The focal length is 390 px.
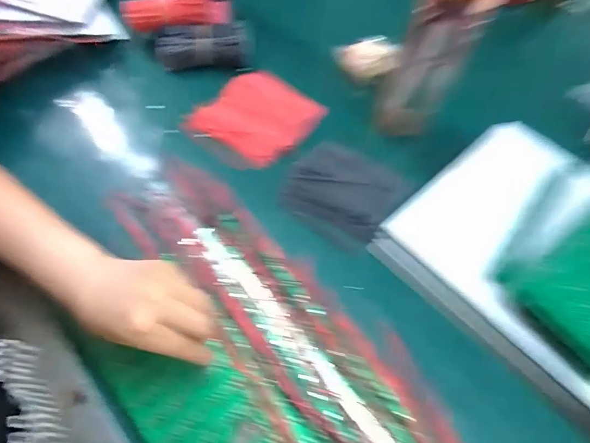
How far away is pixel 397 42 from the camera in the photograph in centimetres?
55.9

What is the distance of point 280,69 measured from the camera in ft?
1.787

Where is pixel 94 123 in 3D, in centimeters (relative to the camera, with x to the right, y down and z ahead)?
(-25.6, -12.5, 47.7)

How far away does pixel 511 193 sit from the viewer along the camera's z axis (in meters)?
0.443

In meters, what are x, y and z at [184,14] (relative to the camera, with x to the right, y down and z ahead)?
(-0.154, -0.288, 0.528)

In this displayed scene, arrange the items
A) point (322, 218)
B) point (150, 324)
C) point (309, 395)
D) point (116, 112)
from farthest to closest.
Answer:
1. point (116, 112)
2. point (322, 218)
3. point (309, 395)
4. point (150, 324)

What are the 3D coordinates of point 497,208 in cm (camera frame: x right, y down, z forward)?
(21.7, -1.4, 43.2)

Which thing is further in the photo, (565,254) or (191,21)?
(191,21)

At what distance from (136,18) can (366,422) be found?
565 millimetres

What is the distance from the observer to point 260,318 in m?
0.371

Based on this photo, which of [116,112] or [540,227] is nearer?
[540,227]

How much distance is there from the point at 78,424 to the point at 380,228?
327 mm

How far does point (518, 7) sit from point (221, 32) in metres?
0.531

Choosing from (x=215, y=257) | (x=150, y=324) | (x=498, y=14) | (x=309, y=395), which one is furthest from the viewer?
(x=498, y=14)

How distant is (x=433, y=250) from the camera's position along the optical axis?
0.408 metres

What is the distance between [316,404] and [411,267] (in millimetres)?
165

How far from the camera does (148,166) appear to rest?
0.455 m

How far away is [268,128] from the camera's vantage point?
19.17 inches

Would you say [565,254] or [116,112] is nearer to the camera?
[565,254]

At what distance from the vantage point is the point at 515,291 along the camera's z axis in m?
0.369

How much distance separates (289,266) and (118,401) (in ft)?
0.640

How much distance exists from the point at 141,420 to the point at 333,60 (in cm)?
49.7

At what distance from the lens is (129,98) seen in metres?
0.498
